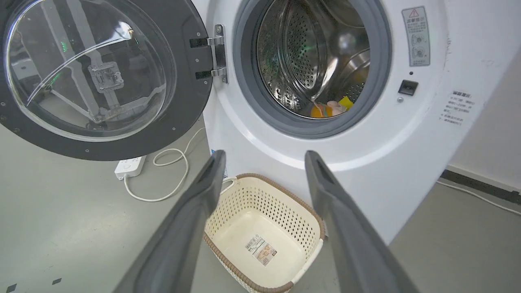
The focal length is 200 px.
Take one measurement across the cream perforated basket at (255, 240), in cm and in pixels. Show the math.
True span ≈ 25.3 cm
Opposite edges: (233, 275), (288, 191)
Span in pixels = √((288 - 233)² + (275 - 191)²) = 100 px
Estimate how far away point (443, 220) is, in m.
0.644
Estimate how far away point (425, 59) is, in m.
0.279
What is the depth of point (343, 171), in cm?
43.4
